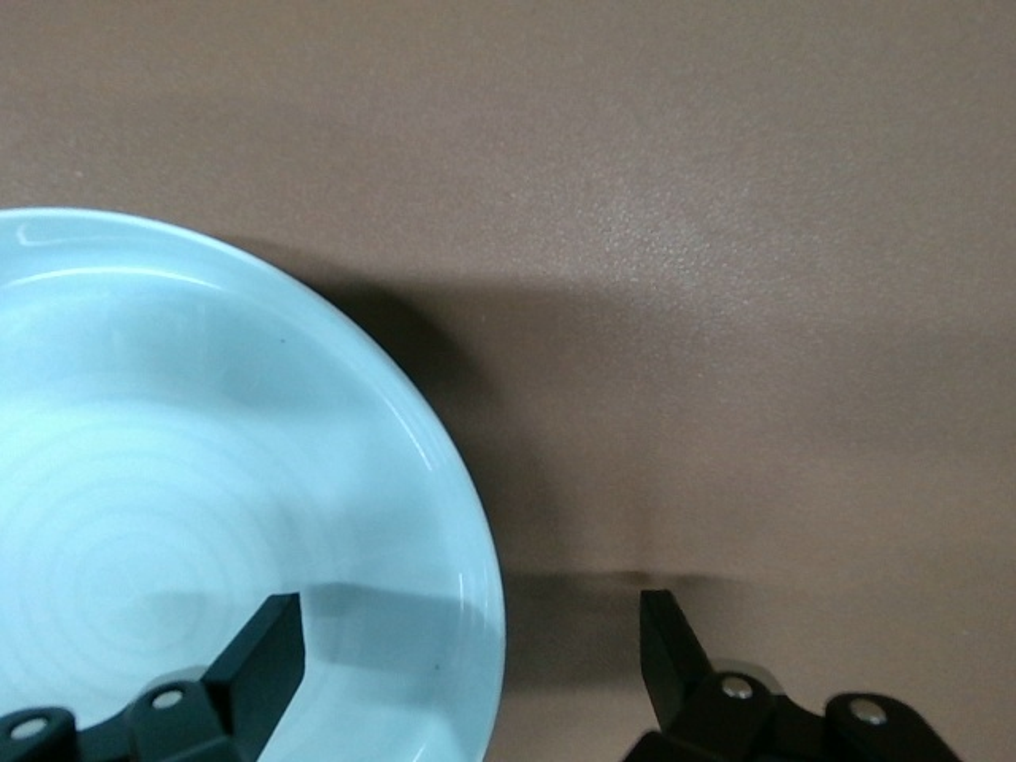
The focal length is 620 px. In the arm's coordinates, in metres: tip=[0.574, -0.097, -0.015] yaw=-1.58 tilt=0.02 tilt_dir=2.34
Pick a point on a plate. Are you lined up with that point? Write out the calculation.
Plate: at (216, 448)
Where the gripper would land: (471, 607)
Gap right in the picture: about -0.060 m
Gap up in the picture: about 0.046 m
Picture right, in the arm's axes = (cos(yaw), sin(yaw)) = (cos(-1.58), sin(-1.58)) = (-0.009, -1.000)
Picture up, in the arm's axes = (-sin(yaw), cos(yaw)) = (1.000, -0.009)
Move = gap right * picture right + gap up * picture up = -0.060 * (-0.009, -1.000) + 0.046 * (1.000, -0.009) = (0.047, 0.060) m
Goal = tip + move = (0.574, -0.097) + (0.047, 0.060) = (0.621, -0.037) m
Distance to move = sqrt(0.047^2 + 0.060^2) = 0.076 m
Lined up (within 0.02 m)? 0.076 >= 0.02, so no
